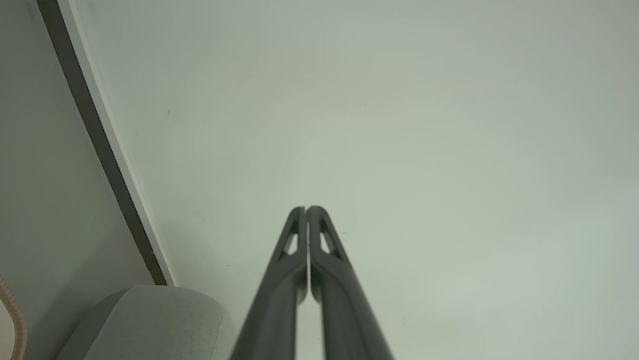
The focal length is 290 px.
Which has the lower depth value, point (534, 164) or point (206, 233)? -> Point (534, 164).
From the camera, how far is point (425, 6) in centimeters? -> 52.8 centimetres.
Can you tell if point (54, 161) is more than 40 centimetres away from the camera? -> Yes.
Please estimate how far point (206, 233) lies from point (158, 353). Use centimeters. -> 35.3 centimetres.
